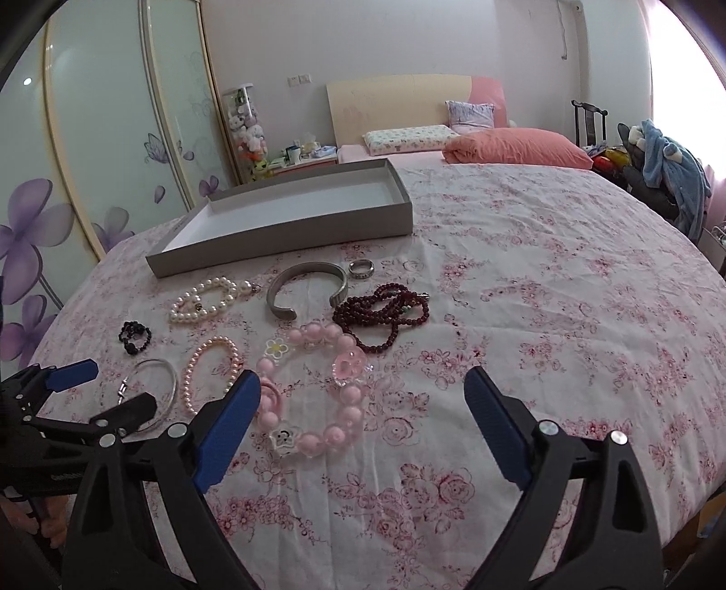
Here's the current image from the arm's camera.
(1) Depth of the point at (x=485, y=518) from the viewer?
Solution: The range from the camera to the point at (x=485, y=518) is 88 mm.
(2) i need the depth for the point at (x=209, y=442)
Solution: From the lens, the point at (x=209, y=442) is about 66 mm away.
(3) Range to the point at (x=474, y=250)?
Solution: In camera coordinates, the point at (x=474, y=250) has a depth of 243 mm.
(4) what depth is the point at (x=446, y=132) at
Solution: The point at (x=446, y=132) appears at a camera distance of 1698 mm.
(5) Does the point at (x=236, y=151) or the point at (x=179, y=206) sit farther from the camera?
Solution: Measured from the camera, the farther of the point at (x=236, y=151) and the point at (x=179, y=206) is the point at (x=236, y=151).
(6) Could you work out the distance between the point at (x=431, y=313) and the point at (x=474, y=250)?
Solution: Between the point at (x=431, y=313) and the point at (x=474, y=250), the distance is 92 mm.
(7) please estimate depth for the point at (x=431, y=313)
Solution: Seen from the camera, the point at (x=431, y=313) lies at a depth of 192 mm.
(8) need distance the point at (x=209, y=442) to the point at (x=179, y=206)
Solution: In the real scene, the point at (x=209, y=442) and the point at (x=179, y=206) are separated by 1684 mm, point to point.
